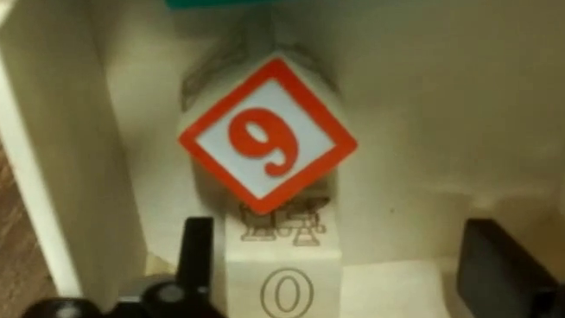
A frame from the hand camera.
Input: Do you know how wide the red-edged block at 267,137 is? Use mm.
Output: About 32 millimeters.
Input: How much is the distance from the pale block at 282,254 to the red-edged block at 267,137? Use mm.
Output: About 36 millimeters.
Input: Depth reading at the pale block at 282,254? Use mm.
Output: About 163 millimeters.
